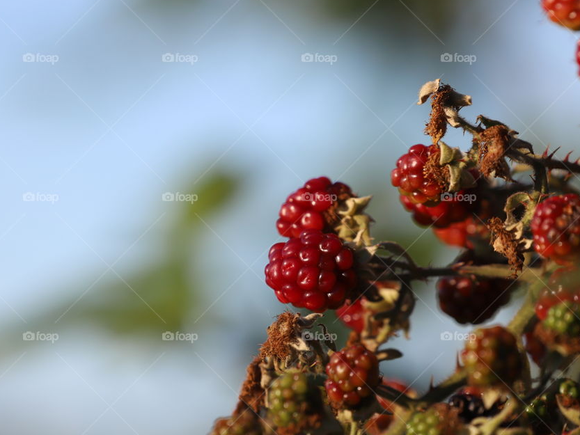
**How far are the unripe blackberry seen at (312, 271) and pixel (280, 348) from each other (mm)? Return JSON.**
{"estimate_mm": 20}

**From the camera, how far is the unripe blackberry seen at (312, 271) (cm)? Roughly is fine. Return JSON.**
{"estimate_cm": 20}

